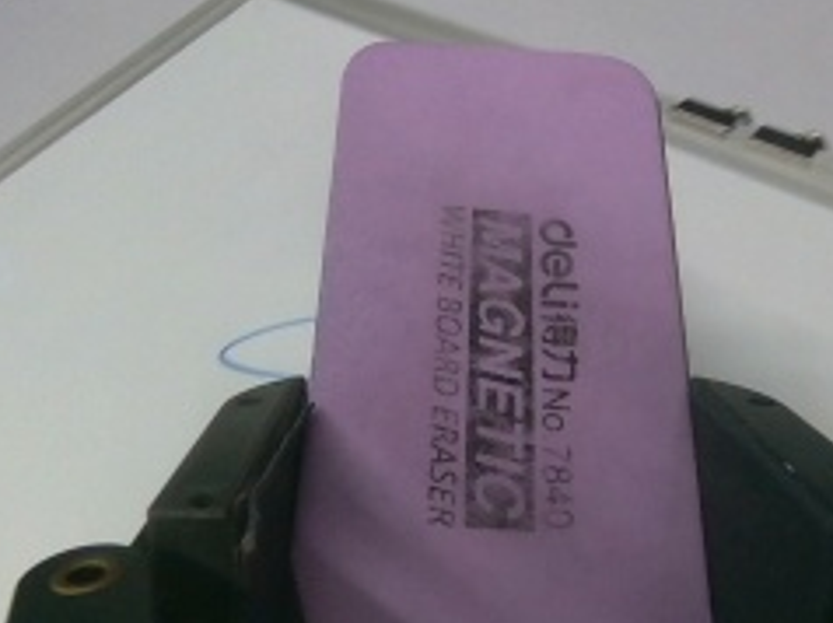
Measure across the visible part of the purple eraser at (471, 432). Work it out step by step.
Actual size ≈ 4.4 cm
Endpoints: (309, 432), (687, 432)
Size in the image = 687 - 309 = 378 px
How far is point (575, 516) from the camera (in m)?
0.09
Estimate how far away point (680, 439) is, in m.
0.09
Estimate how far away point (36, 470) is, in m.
0.22
